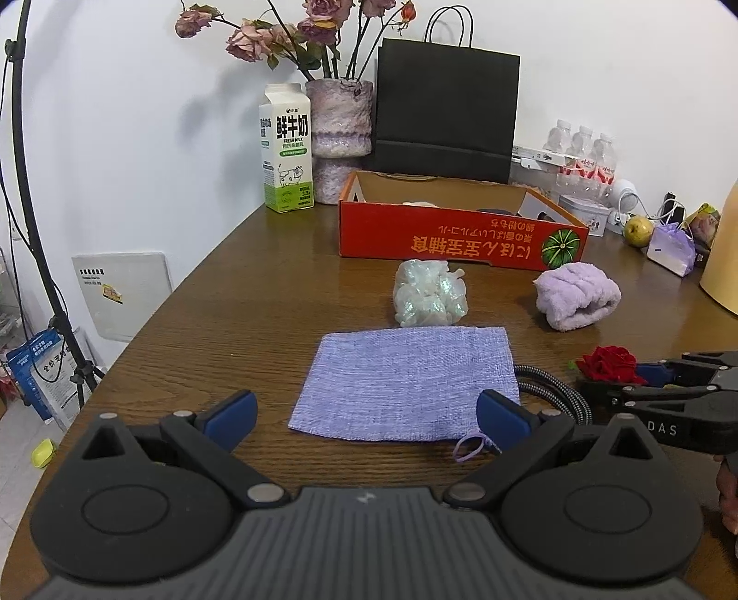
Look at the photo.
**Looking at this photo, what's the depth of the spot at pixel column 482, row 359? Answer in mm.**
About 219 mm

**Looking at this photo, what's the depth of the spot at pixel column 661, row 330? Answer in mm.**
About 305 mm

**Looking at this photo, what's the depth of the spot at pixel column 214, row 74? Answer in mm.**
About 576 mm

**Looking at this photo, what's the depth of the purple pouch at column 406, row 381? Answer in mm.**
About 223 mm

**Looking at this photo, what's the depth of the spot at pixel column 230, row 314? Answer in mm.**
About 308 mm

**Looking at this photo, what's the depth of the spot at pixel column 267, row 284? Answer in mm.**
About 358 mm

